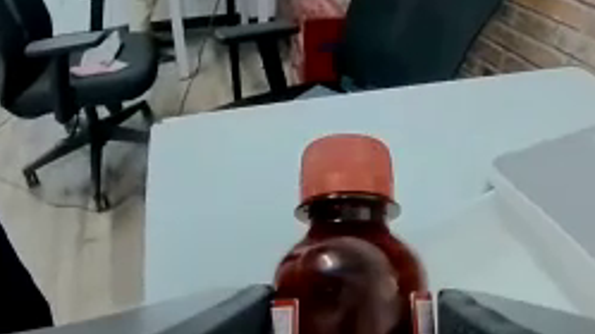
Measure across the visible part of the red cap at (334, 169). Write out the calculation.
Actual size ≈ 3.1 cm
Edges: (298, 171), (392, 168)
Apparent size = sqrt((392 - 298)^2 + (171 - 168)^2) = 94 px
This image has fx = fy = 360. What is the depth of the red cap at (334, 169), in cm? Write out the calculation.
Depth = focal length * actual size / apparent size = 360 * 3.1 / 94 = 11.9 cm
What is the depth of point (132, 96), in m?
1.13
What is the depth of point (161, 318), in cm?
7.8
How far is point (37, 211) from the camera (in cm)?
111.1
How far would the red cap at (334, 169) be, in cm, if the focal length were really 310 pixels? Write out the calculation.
Depth = focal length * actual size / apparent size = 310 * 3.1 / 94 = 10.2 cm
